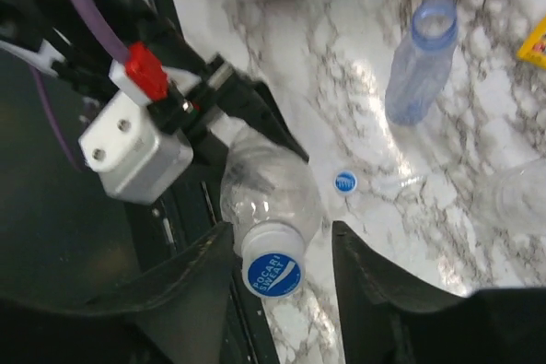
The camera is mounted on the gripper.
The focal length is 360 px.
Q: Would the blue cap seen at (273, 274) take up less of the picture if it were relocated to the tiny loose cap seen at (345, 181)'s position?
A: Yes.
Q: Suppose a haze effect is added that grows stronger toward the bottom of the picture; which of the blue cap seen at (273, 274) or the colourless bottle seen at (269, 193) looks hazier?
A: The blue cap.
